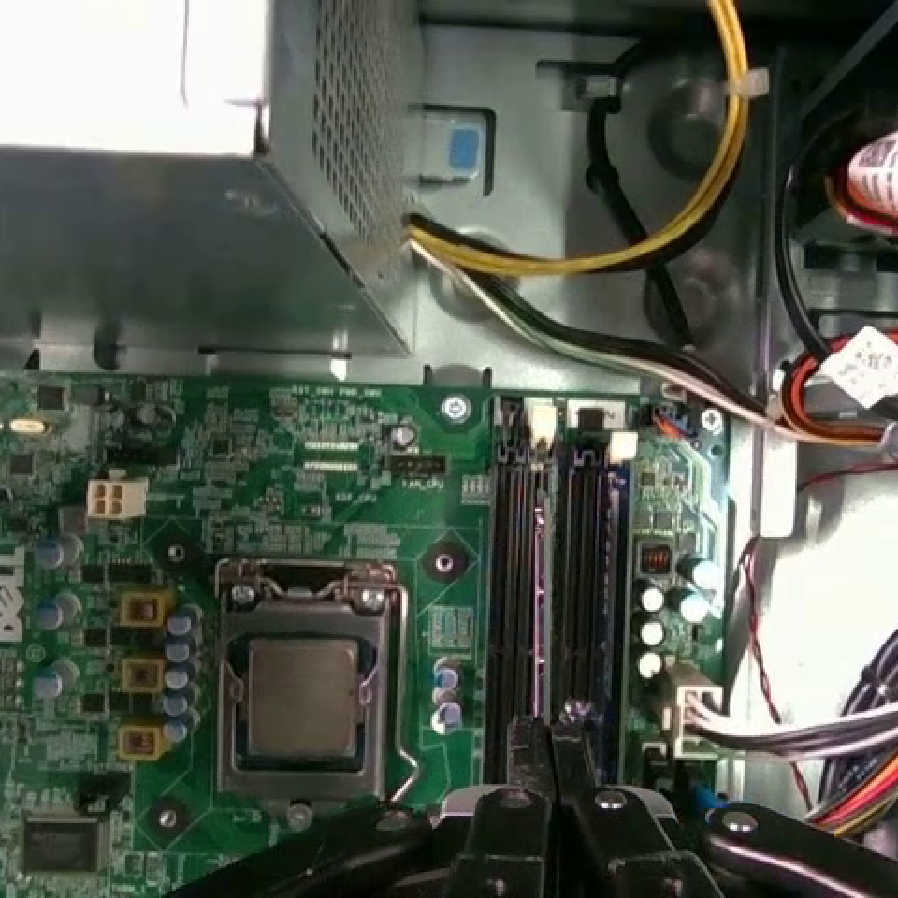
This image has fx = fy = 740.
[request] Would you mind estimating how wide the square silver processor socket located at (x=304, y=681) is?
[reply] 30 millimeters
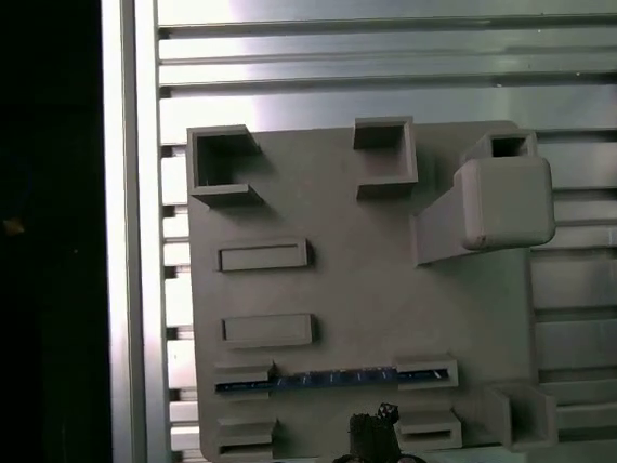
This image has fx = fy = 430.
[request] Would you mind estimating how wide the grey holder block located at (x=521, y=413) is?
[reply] 41 millimeters
